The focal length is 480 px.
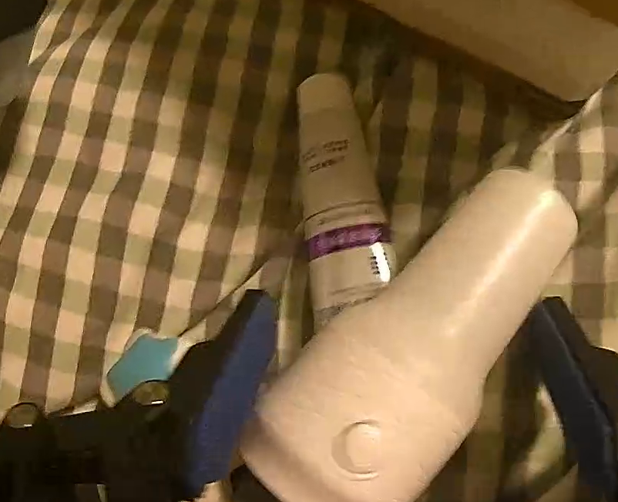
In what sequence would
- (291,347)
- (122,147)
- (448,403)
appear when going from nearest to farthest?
(448,403) < (291,347) < (122,147)

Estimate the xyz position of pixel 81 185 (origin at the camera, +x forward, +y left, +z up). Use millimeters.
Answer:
(158, 84, 20)

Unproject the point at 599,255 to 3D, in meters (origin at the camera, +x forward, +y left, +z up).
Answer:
(0.113, -0.079, -0.004)

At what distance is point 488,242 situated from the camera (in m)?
0.106

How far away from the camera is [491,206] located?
0.367 ft

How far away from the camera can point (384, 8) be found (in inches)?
6.02

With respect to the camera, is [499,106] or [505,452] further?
[499,106]

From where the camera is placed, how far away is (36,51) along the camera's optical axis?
0.578ft

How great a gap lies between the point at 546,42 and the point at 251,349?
0.383 feet

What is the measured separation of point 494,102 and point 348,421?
127 mm

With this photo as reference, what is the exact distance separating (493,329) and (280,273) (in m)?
0.074

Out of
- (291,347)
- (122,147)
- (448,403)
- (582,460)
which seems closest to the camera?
(582,460)

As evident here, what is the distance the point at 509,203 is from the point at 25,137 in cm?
17.3

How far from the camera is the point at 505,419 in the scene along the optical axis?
4.27 inches

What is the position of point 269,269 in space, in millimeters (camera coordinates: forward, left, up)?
(156, 13, -6)

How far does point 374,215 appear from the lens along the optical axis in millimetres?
143

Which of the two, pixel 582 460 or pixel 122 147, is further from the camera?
pixel 122 147

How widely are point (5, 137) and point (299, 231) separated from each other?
12.5 centimetres

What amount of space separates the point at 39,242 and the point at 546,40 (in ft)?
0.589

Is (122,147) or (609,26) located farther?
(122,147)

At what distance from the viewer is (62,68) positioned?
168 millimetres

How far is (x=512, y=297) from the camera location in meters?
0.102

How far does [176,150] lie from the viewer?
16.8 cm
